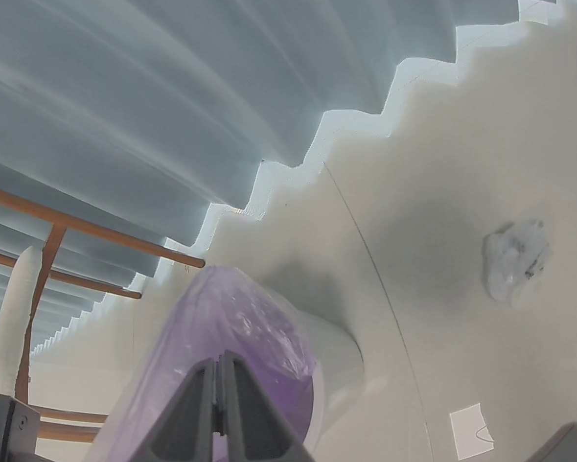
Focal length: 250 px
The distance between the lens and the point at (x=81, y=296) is 81 centimeters.
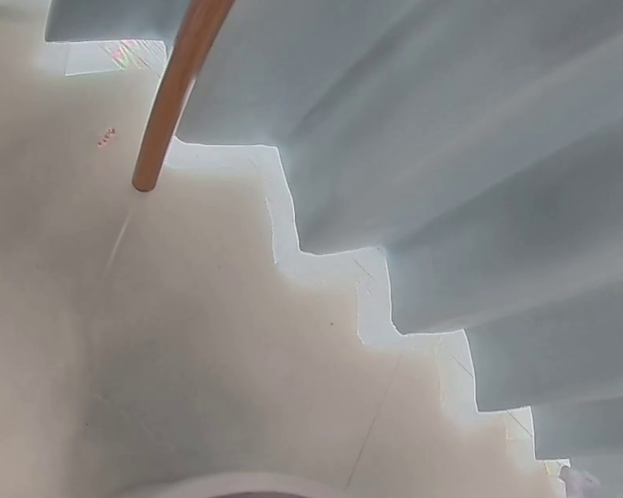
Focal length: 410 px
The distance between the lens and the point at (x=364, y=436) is 48 centimeters.
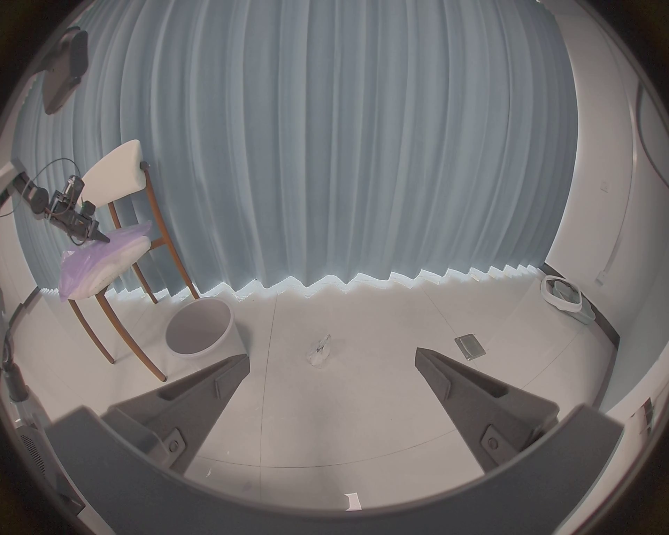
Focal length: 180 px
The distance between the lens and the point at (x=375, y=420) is 42 centimeters.
